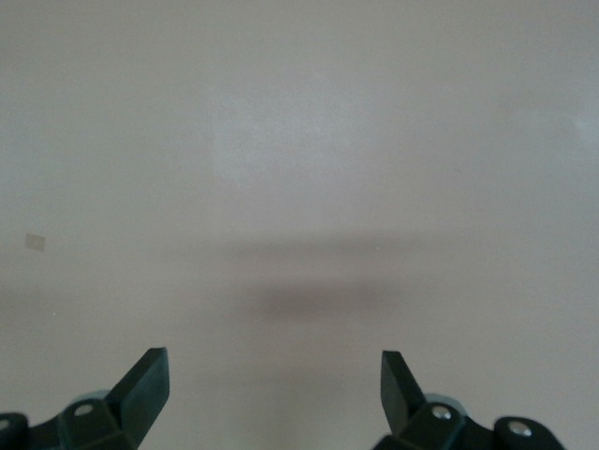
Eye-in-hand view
[request] depth from camera for pixel column 93, row 379
[reply] Approximately 57.6 cm
[request] depth from camera for pixel column 245, row 120
[reply] Approximately 53.7 cm
[request] depth from camera for pixel column 211, row 380
[reply] Approximately 57.9 cm
[request] depth from camera for pixel column 542, row 118
[reply] Approximately 54.0 cm
